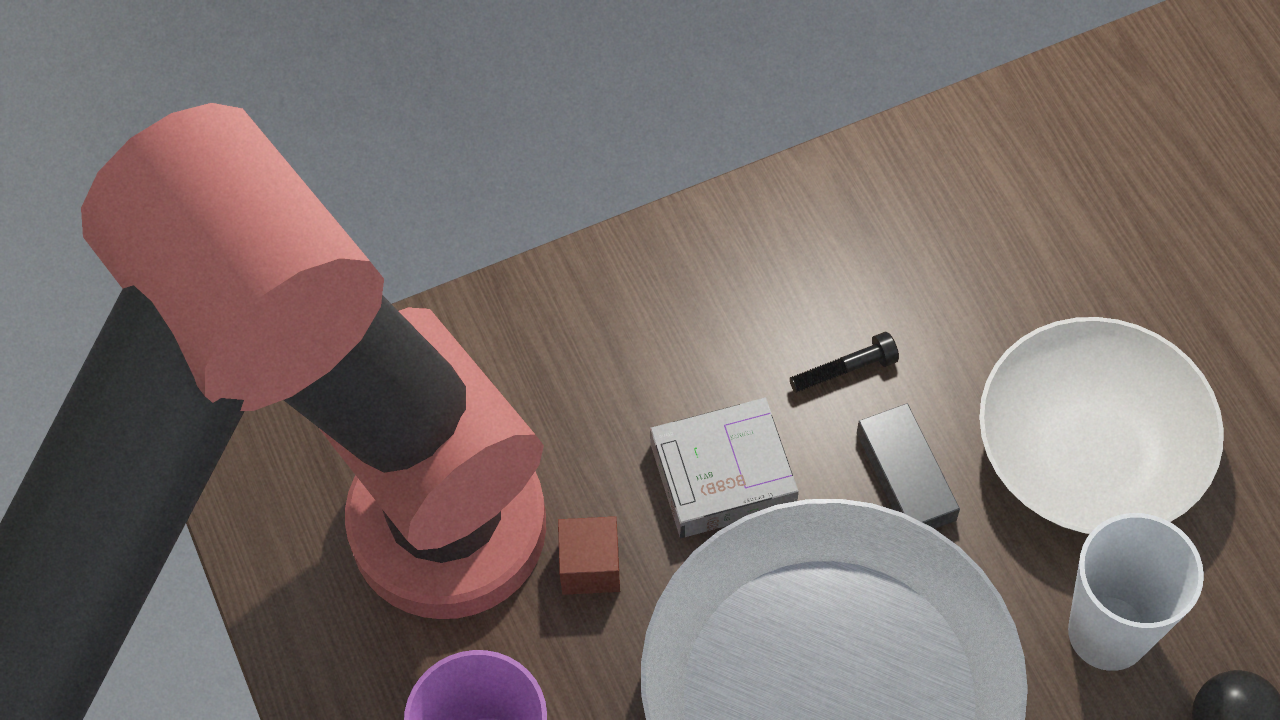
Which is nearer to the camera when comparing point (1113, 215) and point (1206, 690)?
point (1206, 690)

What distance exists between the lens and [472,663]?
1.298m

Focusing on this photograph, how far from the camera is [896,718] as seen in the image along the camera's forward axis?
135.4 centimetres

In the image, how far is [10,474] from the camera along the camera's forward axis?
245.9 centimetres

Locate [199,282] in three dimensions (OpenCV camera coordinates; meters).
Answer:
(-0.197, -0.035, 0.956)

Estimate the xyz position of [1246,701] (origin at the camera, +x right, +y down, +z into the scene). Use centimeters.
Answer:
(37.0, 20.8, 130.1)

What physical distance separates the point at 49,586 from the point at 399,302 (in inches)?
21.87

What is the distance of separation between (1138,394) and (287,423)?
1.906ft

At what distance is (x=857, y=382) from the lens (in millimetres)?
1468

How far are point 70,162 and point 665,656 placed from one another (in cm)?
155.1

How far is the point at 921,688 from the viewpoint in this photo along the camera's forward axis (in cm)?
136.3

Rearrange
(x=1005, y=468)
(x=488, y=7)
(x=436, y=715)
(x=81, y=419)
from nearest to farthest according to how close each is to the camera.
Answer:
(x=81, y=419), (x=436, y=715), (x=1005, y=468), (x=488, y=7)

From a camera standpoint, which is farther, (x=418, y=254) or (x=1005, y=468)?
(x=418, y=254)

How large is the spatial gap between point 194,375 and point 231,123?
121 mm

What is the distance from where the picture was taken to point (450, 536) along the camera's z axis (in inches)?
50.68

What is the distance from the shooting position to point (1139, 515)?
4.265 ft

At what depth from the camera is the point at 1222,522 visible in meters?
1.416
